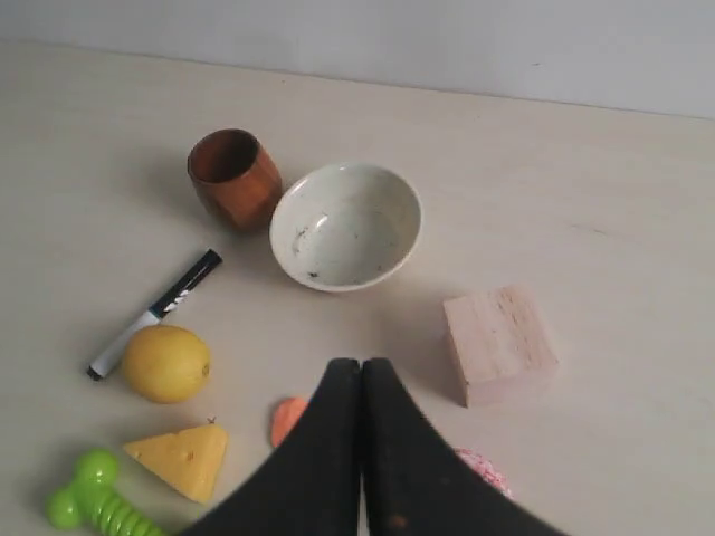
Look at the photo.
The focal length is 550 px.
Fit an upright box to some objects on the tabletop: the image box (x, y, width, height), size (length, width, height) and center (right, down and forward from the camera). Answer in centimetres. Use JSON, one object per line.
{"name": "pink block", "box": [444, 285, 113, 121], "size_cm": [6.4, 6.3, 6.2], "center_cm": [9.8, 6.0, 40.0]}
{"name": "yellow lemon", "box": [122, 325, 88, 78], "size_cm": [5.9, 5.2, 5.8], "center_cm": [-14.3, 8.1, 43.9]}
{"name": "white bowl", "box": [270, 163, 152, 128], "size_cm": [12.4, 10.2, 4.9], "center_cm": [-0.6, -3.3, 48.2]}

